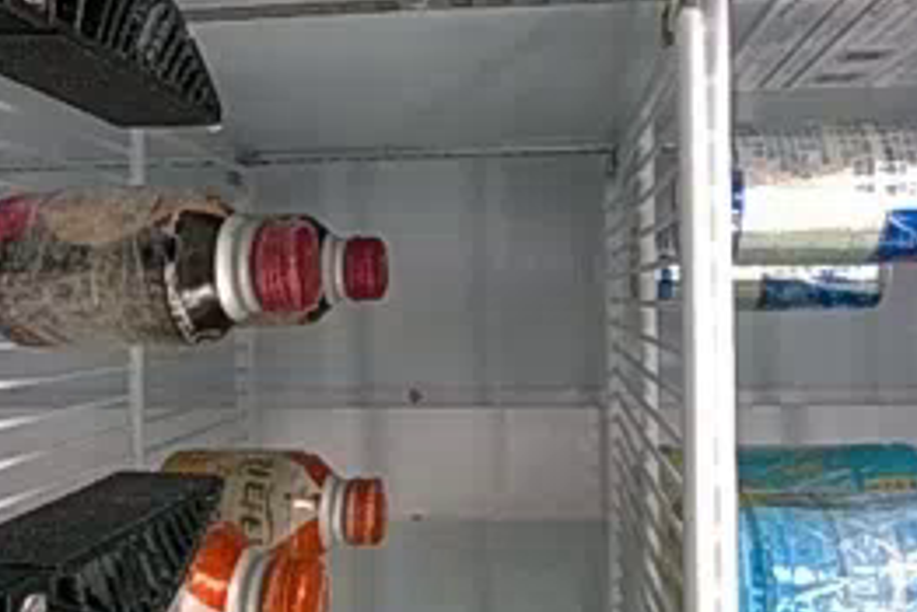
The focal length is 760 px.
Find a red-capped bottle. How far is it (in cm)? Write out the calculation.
Position in the image: (113, 264)
Endpoints: (146, 190), (146, 340)
Apparent span = 340 - 190 = 150 px
Actual span ≈ 5.9 cm
Depth = focal length * actual span / apparent span = 760 * 5.9 / 150 = 29.9 cm
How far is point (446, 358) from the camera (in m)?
0.59
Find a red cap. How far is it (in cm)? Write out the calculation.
Position in the image: (285, 253)
Endpoints: (287, 222), (287, 309)
Apparent span = 309 - 222 = 87 px
Actual span ≈ 3.5 cm
Depth = focal length * actual span / apparent span = 760 * 3.5 / 87 = 30.6 cm
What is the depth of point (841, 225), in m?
0.26
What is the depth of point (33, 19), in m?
0.12
